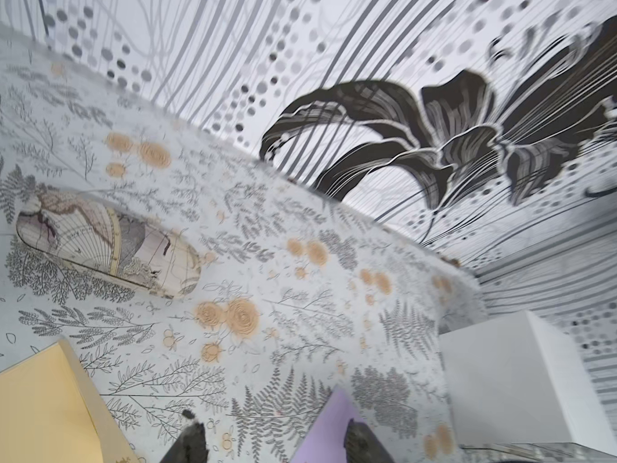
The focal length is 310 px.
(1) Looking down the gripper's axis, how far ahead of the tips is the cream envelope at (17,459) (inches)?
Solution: It's 2.9in.
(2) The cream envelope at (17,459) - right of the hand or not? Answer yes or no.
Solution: No
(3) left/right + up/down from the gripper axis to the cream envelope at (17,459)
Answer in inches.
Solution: Go 7.2in left and 5.0in down.
